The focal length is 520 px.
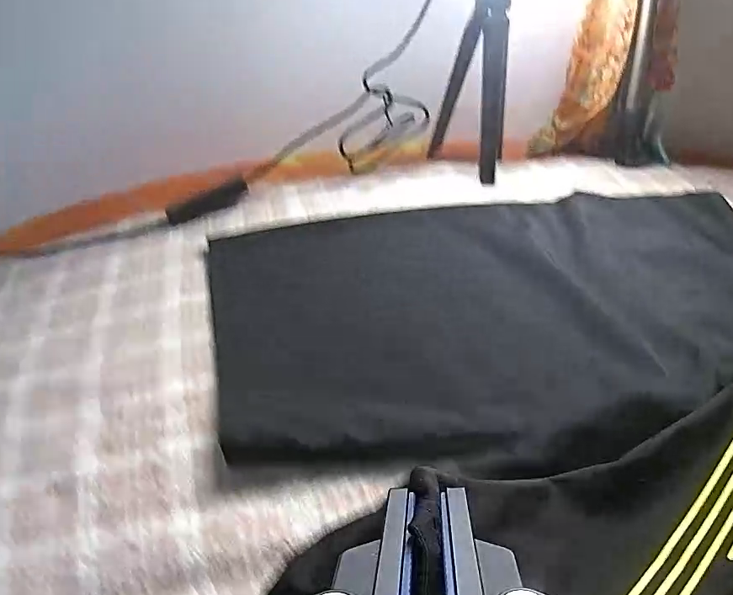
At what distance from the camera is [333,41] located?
44.4 cm

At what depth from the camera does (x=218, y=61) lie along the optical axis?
1.403 ft

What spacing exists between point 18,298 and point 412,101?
1.293 feet

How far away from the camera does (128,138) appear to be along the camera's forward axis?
0.444m

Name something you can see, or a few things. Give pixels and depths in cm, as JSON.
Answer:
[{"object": "tripod", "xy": [493, 78], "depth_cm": 42.3}, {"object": "bed", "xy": [42, 401], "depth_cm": 24.1}, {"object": "pants", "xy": [522, 334], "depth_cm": 26.9}]

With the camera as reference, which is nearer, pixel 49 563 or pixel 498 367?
pixel 49 563

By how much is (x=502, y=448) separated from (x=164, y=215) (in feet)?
1.075

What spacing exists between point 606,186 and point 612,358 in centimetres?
27.1

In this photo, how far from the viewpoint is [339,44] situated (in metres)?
0.446

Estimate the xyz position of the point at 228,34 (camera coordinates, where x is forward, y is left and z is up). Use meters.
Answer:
(0.414, 0.127, 0.238)

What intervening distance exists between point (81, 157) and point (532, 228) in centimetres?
41.1

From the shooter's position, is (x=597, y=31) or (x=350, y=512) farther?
(x=597, y=31)

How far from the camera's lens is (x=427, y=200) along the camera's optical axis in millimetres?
410

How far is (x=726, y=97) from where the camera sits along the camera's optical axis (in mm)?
585

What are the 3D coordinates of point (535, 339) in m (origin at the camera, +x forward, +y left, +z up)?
(0.265, -0.089, -0.021)

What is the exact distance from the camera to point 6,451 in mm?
213

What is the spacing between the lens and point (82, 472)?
204 mm
